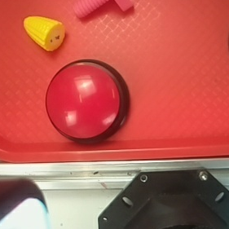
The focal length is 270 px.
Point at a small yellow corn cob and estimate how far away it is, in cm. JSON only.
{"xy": [44, 32], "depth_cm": 26.1}
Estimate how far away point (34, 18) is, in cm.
27.1
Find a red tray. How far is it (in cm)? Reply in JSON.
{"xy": [173, 120], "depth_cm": 29.0}
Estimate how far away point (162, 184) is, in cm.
26.4
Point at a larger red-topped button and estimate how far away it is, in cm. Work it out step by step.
Location: (85, 101)
Edges: (58, 72), (116, 131)
Apparent span = √((116 − 58)² + (131 − 72)²) = 83 px
True span ≈ 8.2 cm
Depth = focal length × true span ÷ apparent span = 270 × 8.2 ÷ 83 = 26.7 cm
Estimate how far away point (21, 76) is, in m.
0.288
